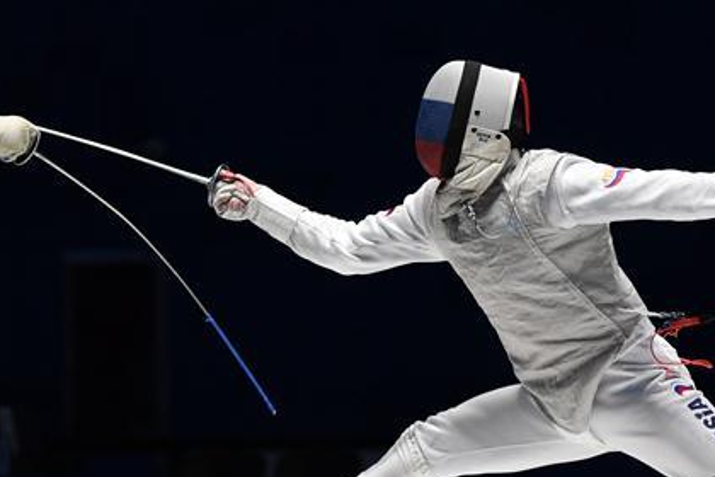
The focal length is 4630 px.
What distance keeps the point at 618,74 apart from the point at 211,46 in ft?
8.18

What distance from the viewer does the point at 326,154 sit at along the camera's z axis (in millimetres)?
24626

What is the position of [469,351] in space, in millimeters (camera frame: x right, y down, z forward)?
(577, 586, 23971)

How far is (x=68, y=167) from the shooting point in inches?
989

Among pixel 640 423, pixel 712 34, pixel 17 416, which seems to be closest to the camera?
pixel 640 423

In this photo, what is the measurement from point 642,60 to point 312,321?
2357 millimetres

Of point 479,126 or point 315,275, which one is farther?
point 315,275

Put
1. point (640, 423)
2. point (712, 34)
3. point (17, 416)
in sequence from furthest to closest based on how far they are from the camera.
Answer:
point (712, 34)
point (17, 416)
point (640, 423)

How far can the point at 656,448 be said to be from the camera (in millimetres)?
9422

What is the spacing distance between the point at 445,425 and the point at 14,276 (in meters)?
15.8

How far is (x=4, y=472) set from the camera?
54.8 feet

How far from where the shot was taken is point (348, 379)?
24521mm

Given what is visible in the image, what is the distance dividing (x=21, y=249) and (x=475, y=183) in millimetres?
16052

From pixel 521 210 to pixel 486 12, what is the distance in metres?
14.7

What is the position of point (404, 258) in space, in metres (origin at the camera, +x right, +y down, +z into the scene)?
(0.10, 0.04, 10.02)

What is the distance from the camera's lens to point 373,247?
10011mm

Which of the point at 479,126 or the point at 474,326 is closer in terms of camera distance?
the point at 479,126

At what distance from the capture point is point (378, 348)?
2441 cm

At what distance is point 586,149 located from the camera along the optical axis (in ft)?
78.0

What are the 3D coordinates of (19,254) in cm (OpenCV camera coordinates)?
(-187, 9, 2554)

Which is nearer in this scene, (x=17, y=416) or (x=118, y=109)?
(x=17, y=416)

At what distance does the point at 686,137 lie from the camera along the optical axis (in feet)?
77.1

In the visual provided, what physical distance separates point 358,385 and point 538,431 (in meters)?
14.8
